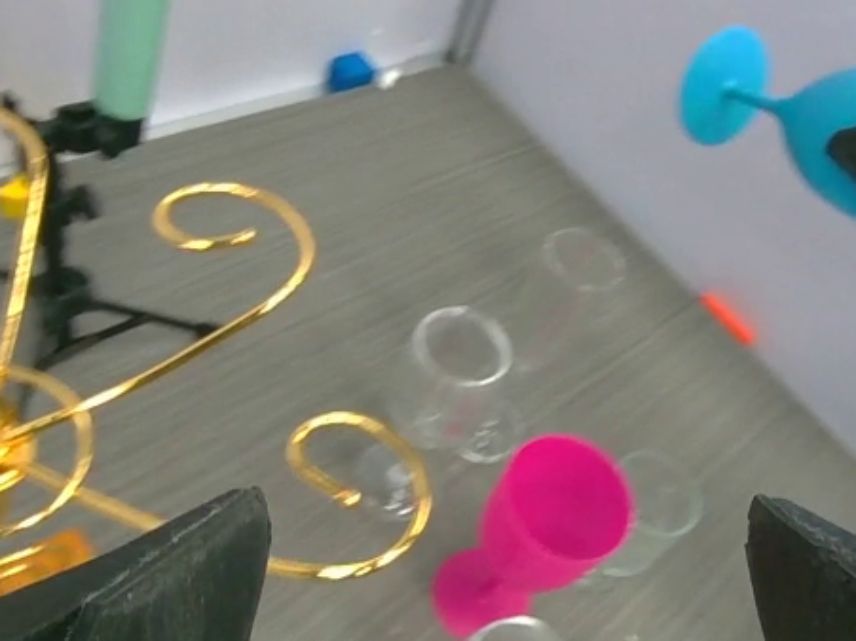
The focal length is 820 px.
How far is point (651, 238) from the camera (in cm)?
95.5
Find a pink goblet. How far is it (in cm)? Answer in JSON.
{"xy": [557, 518], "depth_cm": 53.7}
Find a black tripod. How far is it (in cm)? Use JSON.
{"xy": [74, 131], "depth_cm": 45.3}
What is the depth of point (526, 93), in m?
0.978
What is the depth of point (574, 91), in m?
0.933
